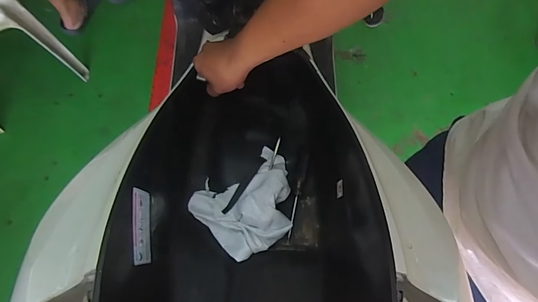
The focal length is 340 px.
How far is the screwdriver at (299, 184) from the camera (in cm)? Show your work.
Edges: (302, 148), (289, 242)
Real span across the line of sight ≈ 17.9 cm
Span in pixels = √((302 - 289)² + (242 - 148)²) = 95 px
Depth = focal length × real span / span in pixels = 340 × 17.9 / 95 = 64.1 cm
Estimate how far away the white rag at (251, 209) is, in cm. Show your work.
Edges: (191, 213), (285, 160)
Real span across the line of sight ≈ 19.1 cm
Span in pixels = √((285 - 191)² + (213 - 160)²) = 108 px
Depth = focal length × real span / span in pixels = 340 × 19.1 / 108 = 60.1 cm
